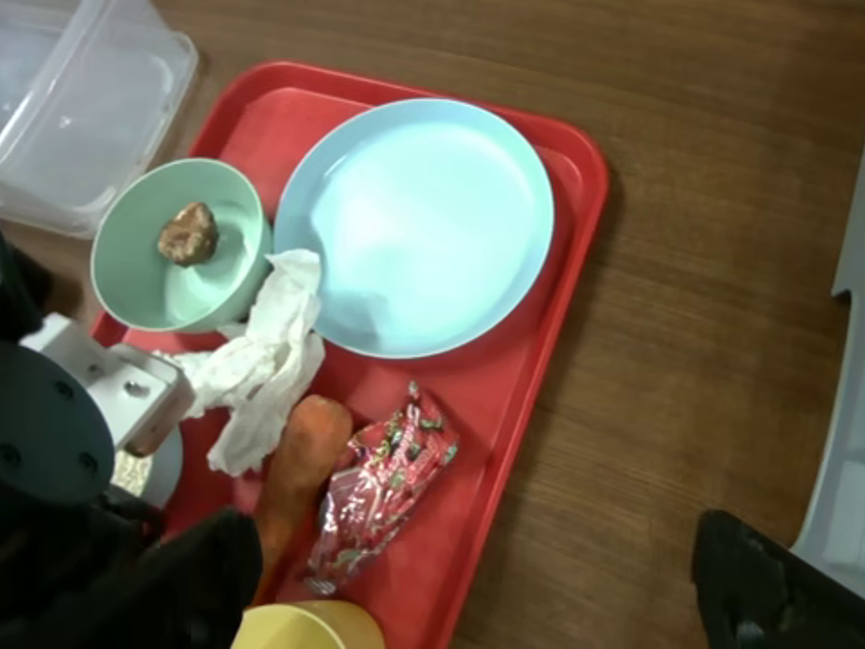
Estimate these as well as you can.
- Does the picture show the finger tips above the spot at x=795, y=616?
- Yes.
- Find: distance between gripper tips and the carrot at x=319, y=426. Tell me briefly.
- The carrot lies roughly 25.2 centimetres from the fingertips.
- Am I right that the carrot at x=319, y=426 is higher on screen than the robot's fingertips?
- Yes.
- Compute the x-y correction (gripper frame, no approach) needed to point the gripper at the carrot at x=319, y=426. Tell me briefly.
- It's 8.7 centimetres to the left and 11.9 centimetres down.
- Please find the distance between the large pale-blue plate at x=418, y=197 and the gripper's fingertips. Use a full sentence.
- The separation between the fingertips and the large pale-blue plate measures 33.2 centimetres.
